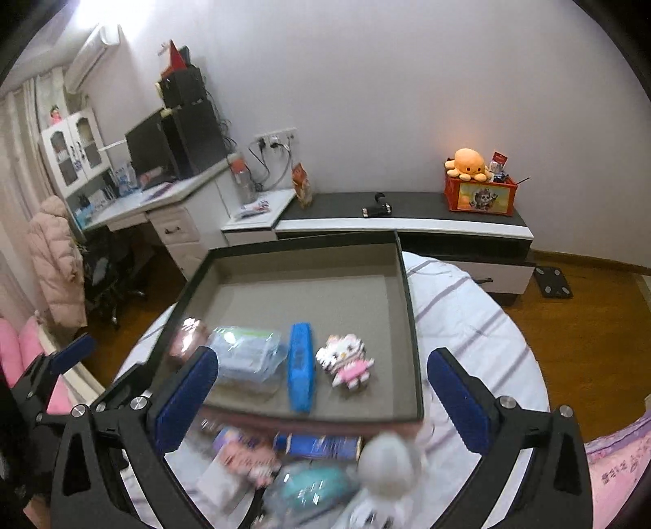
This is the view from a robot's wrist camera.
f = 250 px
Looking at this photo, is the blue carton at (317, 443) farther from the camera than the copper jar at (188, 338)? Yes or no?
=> no
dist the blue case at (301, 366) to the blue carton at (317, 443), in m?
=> 0.079 metres
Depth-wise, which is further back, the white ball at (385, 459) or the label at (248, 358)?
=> the label
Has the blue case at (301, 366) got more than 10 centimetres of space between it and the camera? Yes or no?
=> yes
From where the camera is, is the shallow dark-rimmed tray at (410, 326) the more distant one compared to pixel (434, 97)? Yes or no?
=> no
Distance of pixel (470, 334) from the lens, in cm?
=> 23.7 centimetres
